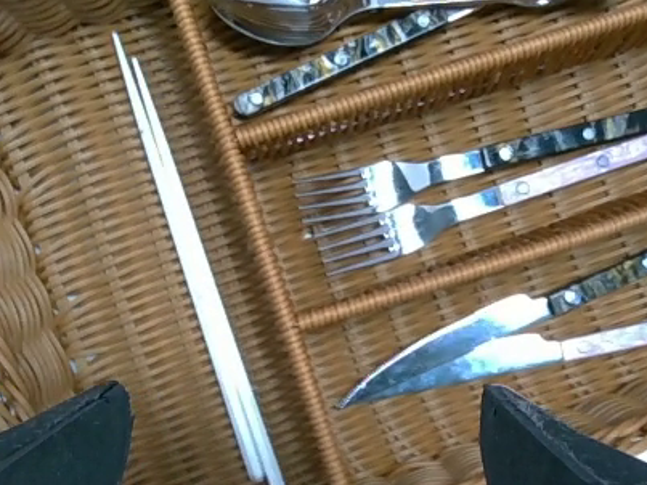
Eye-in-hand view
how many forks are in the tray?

There are two forks.

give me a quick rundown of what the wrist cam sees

A woven wicker cutlery tray split into compartments, seen from above. It holds chopsticks on the left, with spoons, forks and knives in separate sections to the right. Dark gripper fingers show at the bottom corners.

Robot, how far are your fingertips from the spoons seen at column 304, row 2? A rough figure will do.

The fingertips are 9in from the spoons seen at column 304, row 2.

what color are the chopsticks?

White or very pale

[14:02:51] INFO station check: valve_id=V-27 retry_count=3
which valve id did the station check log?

The logged valve id is V-27.

